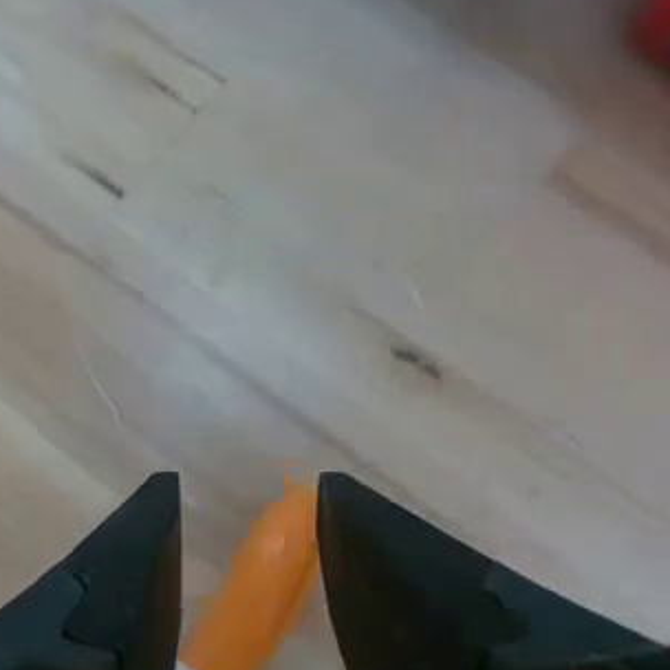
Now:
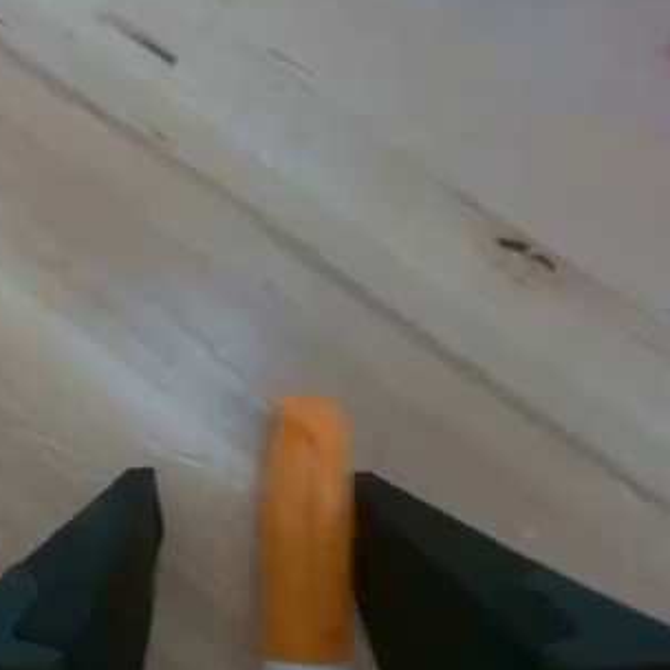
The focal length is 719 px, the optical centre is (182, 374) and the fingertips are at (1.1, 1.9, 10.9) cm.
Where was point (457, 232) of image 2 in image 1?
[360, 346]
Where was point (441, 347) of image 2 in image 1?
[344, 441]
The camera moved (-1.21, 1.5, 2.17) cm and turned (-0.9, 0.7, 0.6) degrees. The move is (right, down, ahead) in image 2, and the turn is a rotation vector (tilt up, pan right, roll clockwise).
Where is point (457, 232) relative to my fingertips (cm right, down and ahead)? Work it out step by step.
Match in image 1: (360, 346)
Lens distortion: small
Without the rotation = (360, 346) rotated by (0.9, -0.7, -0.6) degrees = (350, 333)
Parallax in x = 350 - 457 = -107 px
Pixels from centre = 350 - 182 = 168 px
Depth = (focal length * move right - pixels from centre * move ahead) / parallax = (719 * (-1.21) - 168 * 2.17) / (-107) = (-869.99 - 364.56) / (-107) = -1234.55 / (-107) = 11.5 cm
Right of the camera = (x - centre x) * depth / focal length = (457 - 182) * 11.5 / 719 = 4.4 cm
Down from the camera = (y - centre y) * depth / focal length = (232 - 374) * 11.5 / 719 = -2.3 cm
From the fingertips = (right, down, depth) - fingertips = (4.4, -2.3, 11.5) - (1.1, 1.9, 10.9) = (3.3, -4.2, 0.6) cm
Between the fingers? no
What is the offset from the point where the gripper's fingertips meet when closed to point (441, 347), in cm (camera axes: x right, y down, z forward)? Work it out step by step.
Match in image 1: (344, 441)
Lens distortion: small
Without the rotation = (344, 441) rotated by (0.9, -0.7, -0.6) degrees = (335, 428)
Parallax in x = 335 - 441 = -106 px
Pixels from centre = 335 - 182 = 153 px
Depth = (focal length * move right - pixels from centre * move ahead) / parallax = (719 * (-1.21) - 153 * 2.17) / (-106) = (-869.99 - 332.01) / (-106) = -1202 / (-106) = 11.3 cm
Right of the camera = (x - centre x) * depth / focal length = (441 - 182) * 11.3 / 719 = 4.1 cm
Down from the camera = (y - centre y) * depth / focal length = (347 - 374) * 11.3 / 719 = -0.4 cm
From the fingertips = (right, down, depth) - fingertips = (4.1, -0.4, 11.3) - (1.1, 1.9, 10.9) = (3.0, -2.3, 0.4) cm
Between the fingers? no
